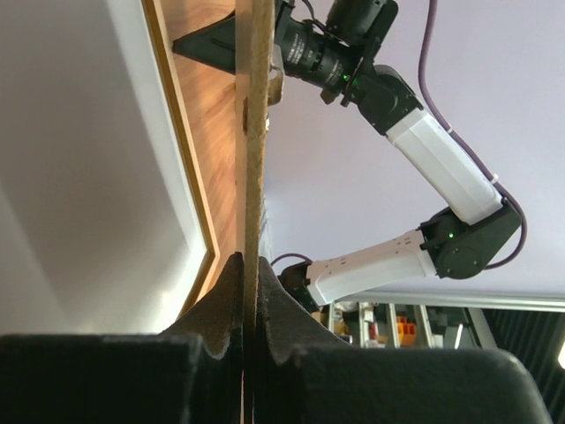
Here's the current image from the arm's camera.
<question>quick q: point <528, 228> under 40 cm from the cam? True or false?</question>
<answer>false</answer>
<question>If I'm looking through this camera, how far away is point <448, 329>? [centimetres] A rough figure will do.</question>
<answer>Estimated at 498 cm.</answer>
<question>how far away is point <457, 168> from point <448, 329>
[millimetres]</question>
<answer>Around 5102 mm, point to point.</answer>
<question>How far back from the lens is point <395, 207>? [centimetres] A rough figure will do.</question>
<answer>92 cm, roughly.</answer>
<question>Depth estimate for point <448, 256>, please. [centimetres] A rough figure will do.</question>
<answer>About 54 cm from the camera.</answer>
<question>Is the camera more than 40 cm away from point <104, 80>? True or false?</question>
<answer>false</answer>
